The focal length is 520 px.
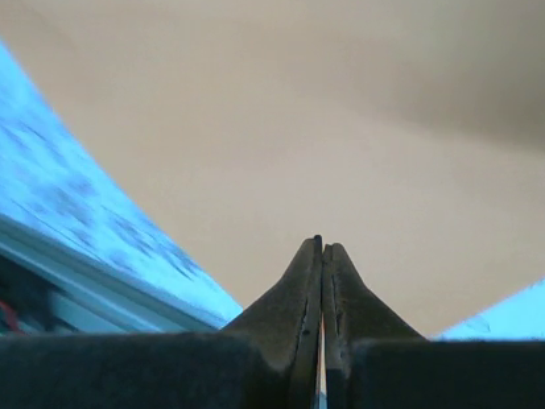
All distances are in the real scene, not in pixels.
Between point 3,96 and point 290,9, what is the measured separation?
0.684 feet

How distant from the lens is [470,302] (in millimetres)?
200

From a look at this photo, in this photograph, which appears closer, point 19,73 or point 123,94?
point 123,94

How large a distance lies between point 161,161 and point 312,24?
112mm

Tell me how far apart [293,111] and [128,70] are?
93 millimetres

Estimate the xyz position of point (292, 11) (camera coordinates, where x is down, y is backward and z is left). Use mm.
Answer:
(-74, -196, -8)

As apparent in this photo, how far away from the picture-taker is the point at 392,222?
0.21m

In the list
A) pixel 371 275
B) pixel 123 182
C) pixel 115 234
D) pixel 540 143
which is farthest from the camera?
pixel 115 234

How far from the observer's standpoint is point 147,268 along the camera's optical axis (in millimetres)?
308

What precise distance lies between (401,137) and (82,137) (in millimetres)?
185

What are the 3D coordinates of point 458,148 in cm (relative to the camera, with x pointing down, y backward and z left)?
(-2.0, -17.9, -6.7)

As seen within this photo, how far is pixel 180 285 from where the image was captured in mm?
297

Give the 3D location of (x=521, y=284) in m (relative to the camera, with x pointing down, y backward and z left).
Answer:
(0.030, -0.185, -0.093)

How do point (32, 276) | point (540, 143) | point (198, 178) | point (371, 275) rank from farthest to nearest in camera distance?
1. point (32, 276)
2. point (198, 178)
3. point (371, 275)
4. point (540, 143)

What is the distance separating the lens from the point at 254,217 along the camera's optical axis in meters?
0.25

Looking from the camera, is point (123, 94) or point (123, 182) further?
point (123, 182)

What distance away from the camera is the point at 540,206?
17.1 cm

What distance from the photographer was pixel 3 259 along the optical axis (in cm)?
39.5

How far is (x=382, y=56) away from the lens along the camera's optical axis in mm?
182

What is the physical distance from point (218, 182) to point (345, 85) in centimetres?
8.5

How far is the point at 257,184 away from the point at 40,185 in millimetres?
168

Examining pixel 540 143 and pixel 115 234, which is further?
pixel 115 234

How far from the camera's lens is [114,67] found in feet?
0.86
